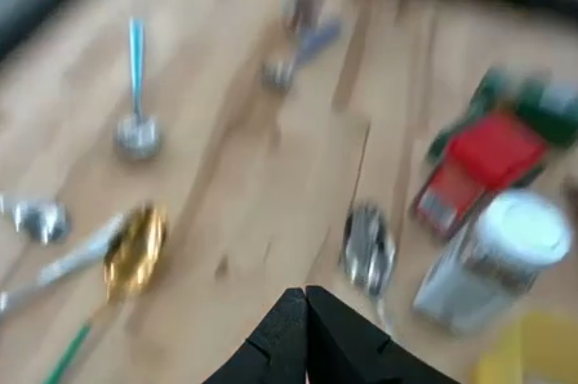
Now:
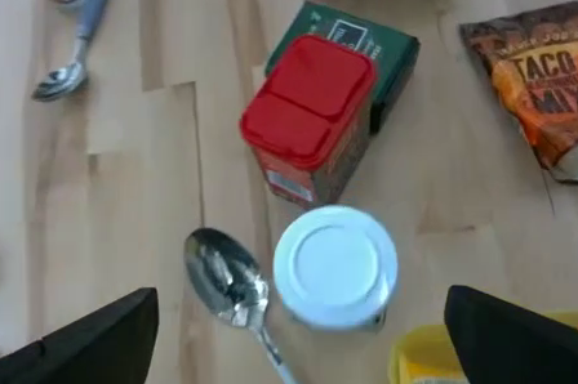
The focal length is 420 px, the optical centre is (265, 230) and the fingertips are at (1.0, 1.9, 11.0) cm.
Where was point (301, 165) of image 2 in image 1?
[486, 181]
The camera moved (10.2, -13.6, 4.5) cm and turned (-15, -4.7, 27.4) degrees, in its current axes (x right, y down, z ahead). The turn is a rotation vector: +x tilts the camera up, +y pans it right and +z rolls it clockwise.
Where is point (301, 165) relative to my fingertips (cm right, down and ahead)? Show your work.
Match in image 1: (486, 181)
Lens distortion: small
With the camera's turn undone = (486, 181) rotated by (15, 4.7, -27.4) degrees = (473, -62)
Shift in y = -62 - 165 = -227 px
Pixels from centre = -62 - 230 = -292 px
Depth = (focal length * move down - pixels from centre * move ahead) / shift = (420 * (-13.6) - (-292) * 4.5) / (-227) = (-5712 - (-1314)) / (-227) = -4398 / (-227) = 19.4 cm
Right of the camera = (x - centre x) * depth / focal length = (301 - 265) * 19.4 / 420 = 1.7 cm
Down from the camera = (y - centre y) * depth / focal length = (165 - 230) * 19.4 / 420 = -3.0 cm
Offset = (right, down, depth) - fingertips = (1.7, -3.0, 19.4) - (1.0, 1.9, 11.0) = (0.7, -4.9, 8.4) cm
Between the fingers? no
